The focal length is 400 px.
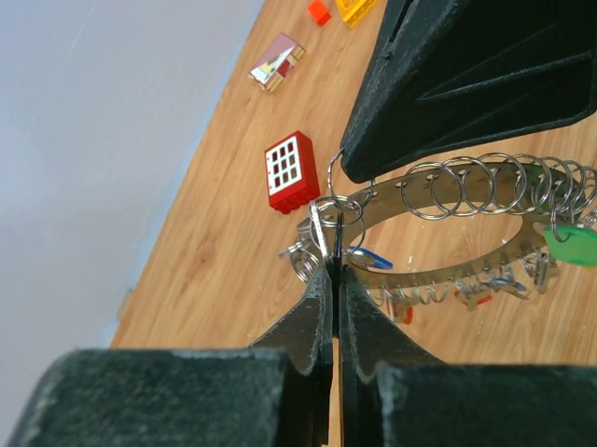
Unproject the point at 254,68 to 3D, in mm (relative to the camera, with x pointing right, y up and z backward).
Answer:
(-74, 266, -703)

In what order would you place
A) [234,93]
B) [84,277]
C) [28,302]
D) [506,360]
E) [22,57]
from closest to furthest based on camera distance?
[506,360], [22,57], [28,302], [84,277], [234,93]

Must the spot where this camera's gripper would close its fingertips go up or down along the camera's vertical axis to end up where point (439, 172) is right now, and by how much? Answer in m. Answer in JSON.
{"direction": "up", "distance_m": 0.037}

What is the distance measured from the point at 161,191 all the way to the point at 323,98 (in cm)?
35.0

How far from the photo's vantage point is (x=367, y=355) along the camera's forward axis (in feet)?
0.239

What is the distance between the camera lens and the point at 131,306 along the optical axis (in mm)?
732

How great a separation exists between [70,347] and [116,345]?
6.9 cm

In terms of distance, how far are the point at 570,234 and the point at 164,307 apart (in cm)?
62.7

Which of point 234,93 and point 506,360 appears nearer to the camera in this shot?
point 506,360

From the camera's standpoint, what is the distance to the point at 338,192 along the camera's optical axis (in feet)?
1.720

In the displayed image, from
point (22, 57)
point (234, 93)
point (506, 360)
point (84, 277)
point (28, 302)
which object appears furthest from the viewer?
point (234, 93)

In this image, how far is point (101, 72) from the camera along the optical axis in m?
0.653

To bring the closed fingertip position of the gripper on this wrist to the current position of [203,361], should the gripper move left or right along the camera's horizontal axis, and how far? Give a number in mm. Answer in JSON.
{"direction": "left", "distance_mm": 23}

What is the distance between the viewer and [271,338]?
85mm

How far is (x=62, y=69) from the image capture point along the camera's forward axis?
24.42 inches

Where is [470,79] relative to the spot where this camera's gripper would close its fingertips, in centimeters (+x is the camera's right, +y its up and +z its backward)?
(3.5, 6.0, 3.8)

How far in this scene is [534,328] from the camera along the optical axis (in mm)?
330

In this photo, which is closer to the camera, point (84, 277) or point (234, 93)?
point (84, 277)

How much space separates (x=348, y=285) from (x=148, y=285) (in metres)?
0.664

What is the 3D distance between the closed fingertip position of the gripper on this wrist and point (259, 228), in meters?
0.450

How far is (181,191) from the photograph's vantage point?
0.758m

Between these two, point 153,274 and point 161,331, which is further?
point 153,274

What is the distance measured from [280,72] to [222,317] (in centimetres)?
39.7

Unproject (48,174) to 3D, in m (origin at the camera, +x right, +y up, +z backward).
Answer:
(-0.370, 0.073, -0.638)

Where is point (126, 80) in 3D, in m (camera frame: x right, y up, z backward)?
(-0.275, 0.230, -0.680)

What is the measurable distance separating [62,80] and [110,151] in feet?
0.390

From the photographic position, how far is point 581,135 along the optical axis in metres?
0.354
